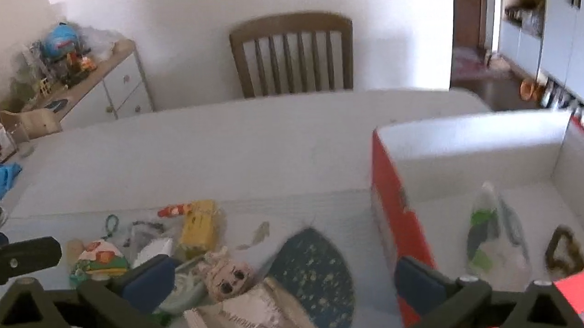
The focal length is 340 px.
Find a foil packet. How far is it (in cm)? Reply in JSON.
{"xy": [258, 320], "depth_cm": 26.2}
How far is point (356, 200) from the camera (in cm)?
41.5
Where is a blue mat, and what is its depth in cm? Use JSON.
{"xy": [317, 270], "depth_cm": 34.2}
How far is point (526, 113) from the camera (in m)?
0.324
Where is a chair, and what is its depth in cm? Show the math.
Pixel: (292, 54)
Edges: (233, 59), (353, 48)
Size in pixels = √((353 - 233)² + (59 - 48)²) = 121 px
True size ≈ 43.9 cm
Depth = focal length · true size / size in pixels = 340 · 43.9 / 121 = 123.4 cm
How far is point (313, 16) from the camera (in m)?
1.128
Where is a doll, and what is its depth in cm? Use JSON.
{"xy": [228, 274], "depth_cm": 31.9}
